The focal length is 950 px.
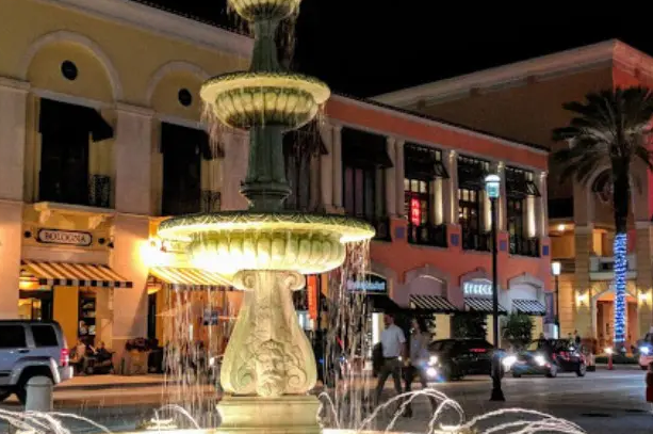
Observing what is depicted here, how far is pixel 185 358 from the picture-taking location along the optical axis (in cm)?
3231

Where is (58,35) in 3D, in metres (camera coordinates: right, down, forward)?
(-8.56, -5.78, 30.03)

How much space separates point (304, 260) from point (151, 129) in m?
23.9

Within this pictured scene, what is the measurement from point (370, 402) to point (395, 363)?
2.93m

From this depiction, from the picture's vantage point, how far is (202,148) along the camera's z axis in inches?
1344

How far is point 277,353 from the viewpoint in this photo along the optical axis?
9968 millimetres

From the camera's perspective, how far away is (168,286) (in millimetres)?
32663

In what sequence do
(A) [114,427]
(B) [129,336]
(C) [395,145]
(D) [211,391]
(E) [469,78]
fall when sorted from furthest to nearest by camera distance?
(E) [469,78], (C) [395,145], (B) [129,336], (D) [211,391], (A) [114,427]

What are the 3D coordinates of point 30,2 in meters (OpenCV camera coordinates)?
(-9.30, -6.73, 29.51)

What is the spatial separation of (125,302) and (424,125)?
18288mm

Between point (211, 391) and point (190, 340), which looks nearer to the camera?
point (211, 391)

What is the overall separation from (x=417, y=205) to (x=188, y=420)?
1060 inches

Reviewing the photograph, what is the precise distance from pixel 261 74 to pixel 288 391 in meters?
3.35

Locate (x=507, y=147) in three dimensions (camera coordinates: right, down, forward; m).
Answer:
(9.08, -3.48, 48.43)

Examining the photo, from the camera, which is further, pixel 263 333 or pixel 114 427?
pixel 114 427

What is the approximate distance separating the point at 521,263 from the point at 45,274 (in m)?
27.2

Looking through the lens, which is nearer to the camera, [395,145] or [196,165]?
[196,165]

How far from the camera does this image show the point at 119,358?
3068cm

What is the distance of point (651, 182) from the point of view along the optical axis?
53.3 metres

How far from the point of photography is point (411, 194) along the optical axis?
144ft

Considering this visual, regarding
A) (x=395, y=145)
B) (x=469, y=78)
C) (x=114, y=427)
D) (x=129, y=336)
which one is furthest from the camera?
(x=469, y=78)

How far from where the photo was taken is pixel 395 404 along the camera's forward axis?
66.6 feet

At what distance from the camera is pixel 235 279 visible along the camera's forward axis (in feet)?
33.9
